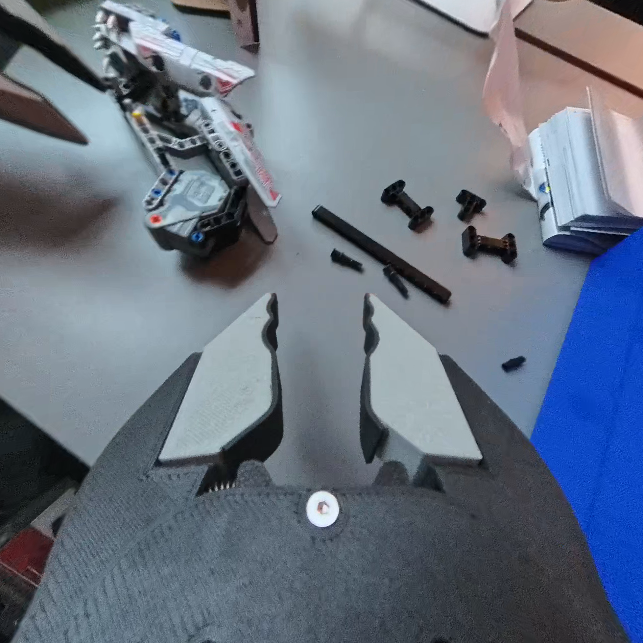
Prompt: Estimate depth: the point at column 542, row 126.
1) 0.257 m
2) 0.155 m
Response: 1)

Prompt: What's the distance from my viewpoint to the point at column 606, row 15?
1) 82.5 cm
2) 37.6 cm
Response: 2)

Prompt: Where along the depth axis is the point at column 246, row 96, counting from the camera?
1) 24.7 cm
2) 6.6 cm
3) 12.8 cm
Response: 1)

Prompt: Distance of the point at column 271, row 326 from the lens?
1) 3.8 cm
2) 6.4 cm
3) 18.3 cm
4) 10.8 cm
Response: 4)

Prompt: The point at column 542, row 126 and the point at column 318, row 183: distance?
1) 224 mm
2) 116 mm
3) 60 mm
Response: 1)

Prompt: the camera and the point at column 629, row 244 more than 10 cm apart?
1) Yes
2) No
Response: 1)

